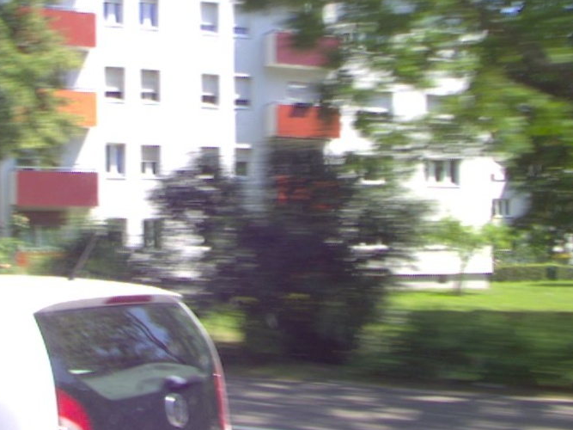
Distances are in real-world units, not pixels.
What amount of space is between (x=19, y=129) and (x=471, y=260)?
2281 centimetres

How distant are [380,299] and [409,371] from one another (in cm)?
250

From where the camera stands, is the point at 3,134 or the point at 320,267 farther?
the point at 3,134

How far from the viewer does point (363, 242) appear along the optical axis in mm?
11823

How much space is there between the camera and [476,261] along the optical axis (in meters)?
39.7

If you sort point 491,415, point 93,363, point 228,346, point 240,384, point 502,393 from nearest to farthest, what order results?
point 93,363
point 240,384
point 228,346
point 491,415
point 502,393

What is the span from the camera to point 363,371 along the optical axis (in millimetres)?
11102

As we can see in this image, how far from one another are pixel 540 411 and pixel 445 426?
1.16 metres

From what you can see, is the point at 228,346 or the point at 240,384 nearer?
the point at 240,384

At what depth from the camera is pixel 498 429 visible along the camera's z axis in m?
7.19

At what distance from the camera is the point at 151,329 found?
2.76 meters

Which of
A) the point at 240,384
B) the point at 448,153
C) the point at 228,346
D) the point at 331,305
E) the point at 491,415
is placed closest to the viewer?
the point at 240,384

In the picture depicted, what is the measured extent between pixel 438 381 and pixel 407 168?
4.88m

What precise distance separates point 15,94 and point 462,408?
420 inches

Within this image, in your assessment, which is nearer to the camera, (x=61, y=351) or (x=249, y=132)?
(x=61, y=351)

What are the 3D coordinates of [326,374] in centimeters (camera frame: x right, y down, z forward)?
(46, 183, 1017)

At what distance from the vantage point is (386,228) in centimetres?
1180

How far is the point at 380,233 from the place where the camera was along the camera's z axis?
11524mm

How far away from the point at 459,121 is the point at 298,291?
456 centimetres

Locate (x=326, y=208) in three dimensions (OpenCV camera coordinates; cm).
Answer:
(49, -7, 1143)

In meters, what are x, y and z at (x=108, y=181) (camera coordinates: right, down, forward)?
(-6.48, -1.19, 30.24)

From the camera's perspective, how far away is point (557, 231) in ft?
74.0

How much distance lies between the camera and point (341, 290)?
38.1 feet
